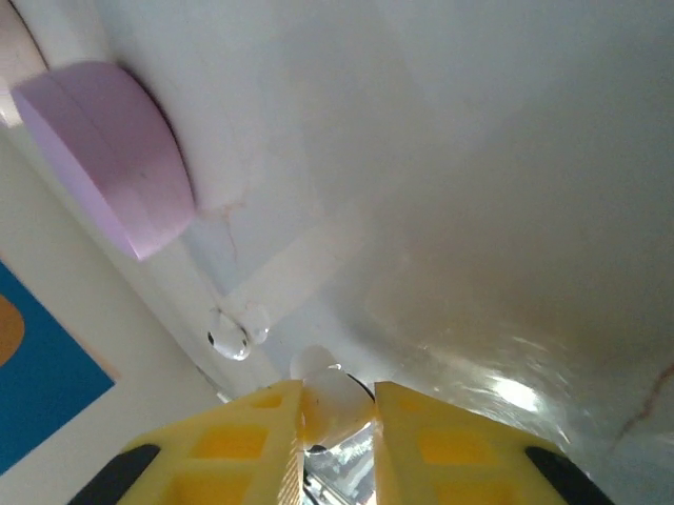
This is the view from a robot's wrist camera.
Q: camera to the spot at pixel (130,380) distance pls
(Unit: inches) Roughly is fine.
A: Its depth is about 30 in.
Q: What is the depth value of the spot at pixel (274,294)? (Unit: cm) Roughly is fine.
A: 13 cm.
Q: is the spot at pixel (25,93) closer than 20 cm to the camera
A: Yes
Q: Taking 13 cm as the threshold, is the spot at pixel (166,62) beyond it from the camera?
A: No
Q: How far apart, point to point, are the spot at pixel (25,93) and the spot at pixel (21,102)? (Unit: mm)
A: The distance is about 6 mm.
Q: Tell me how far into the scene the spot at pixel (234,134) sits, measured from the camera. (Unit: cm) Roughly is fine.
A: It's about 8 cm away.
